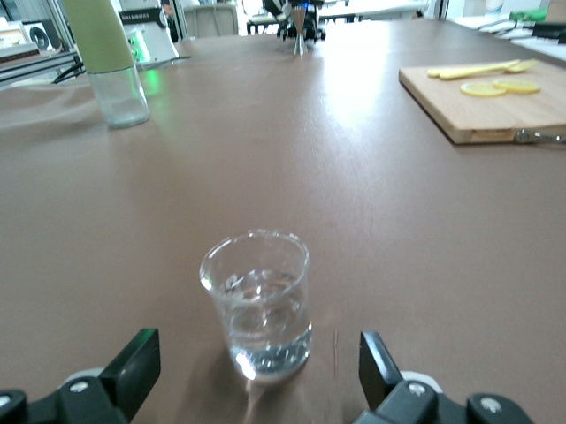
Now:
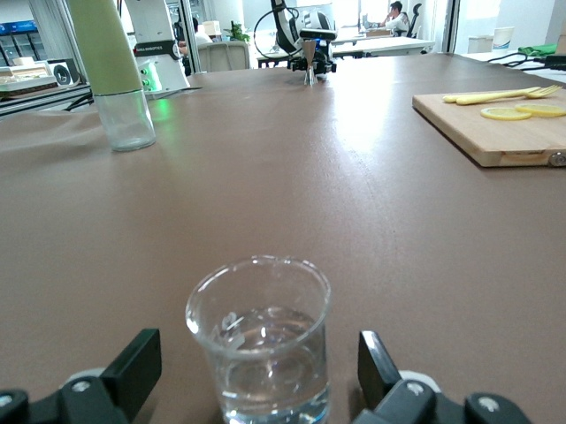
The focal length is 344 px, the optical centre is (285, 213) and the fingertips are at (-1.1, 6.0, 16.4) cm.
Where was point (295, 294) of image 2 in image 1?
[282, 259]
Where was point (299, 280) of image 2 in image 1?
[285, 249]
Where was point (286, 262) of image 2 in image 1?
[276, 235]
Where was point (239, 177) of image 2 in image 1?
[232, 154]
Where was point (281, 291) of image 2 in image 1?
[272, 258]
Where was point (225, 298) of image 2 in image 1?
[228, 263]
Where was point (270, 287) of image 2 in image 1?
[263, 254]
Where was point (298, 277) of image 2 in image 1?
[285, 247]
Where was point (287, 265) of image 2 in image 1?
[276, 237]
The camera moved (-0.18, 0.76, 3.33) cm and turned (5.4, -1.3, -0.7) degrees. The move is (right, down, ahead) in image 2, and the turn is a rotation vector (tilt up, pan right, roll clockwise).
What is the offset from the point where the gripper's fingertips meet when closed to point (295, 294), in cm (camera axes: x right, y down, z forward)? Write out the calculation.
In image 1: (282, 259)
Lens distortion: small
Corrected for the turn = (282, 259) rotated by (-5.4, 1.3, 0.7) degrees = (289, 293)
Parallax in x = 289 − 295 = -6 px, too small to triangulate
Depth by eye ≈ 19.0 cm
Right of the camera = (x − centre x) × depth / focal length = (295 − 285) × 19.0 / 344 = 0.6 cm
Down from the camera = (y − centre y) × depth / focal length = (294 − 213) × 19.0 / 344 = 4.5 cm
From the fingertips = (right, down, depth) − fingertips = (0.6, 4.5, 19.0) − (-1.1, 6.0, 16.4) = (1.7, -1.5, 2.6) cm
Between the fingers? no
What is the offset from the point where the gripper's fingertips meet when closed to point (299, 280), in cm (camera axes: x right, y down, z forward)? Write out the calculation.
In image 1: (285, 249)
Lens distortion: small
Corrected for the turn = (285, 249) rotated by (-5.4, 1.3, 0.7) degrees = (292, 282)
Parallax in x = 292 − 299 = -7 px, too small to triangulate
Depth by eye ≈ 19.9 cm
Right of the camera = (x − centre x) × depth / focal length = (299 − 285) × 19.9 / 344 = 0.8 cm
Down from the camera = (y − centre y) × depth / focal length = (280 − 213) × 19.9 / 344 = 3.9 cm
From the fingertips = (right, down, depth) − fingertips = (0.8, 3.9, 19.9) − (-1.1, 6.0, 16.4) = (1.9, -2.1, 3.5) cm
Between the fingers? no
